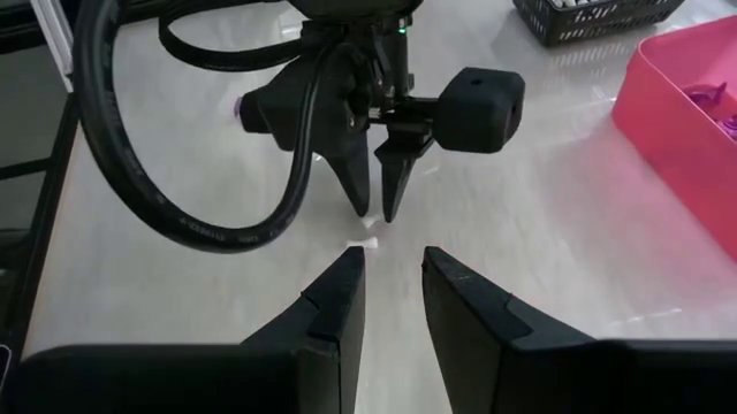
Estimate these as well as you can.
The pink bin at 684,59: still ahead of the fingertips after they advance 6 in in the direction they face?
yes
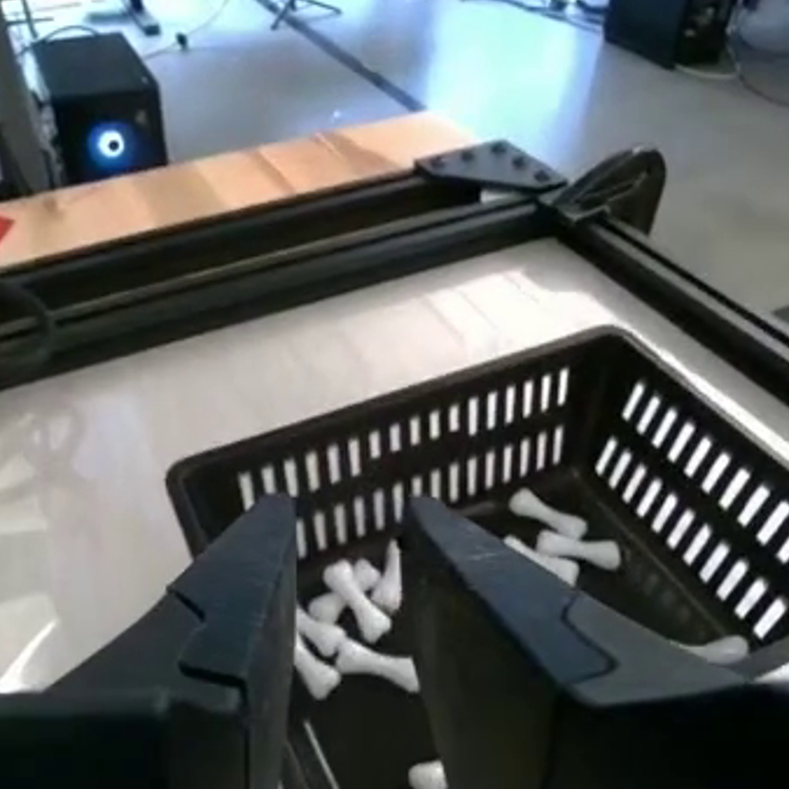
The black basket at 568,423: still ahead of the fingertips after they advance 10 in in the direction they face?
no
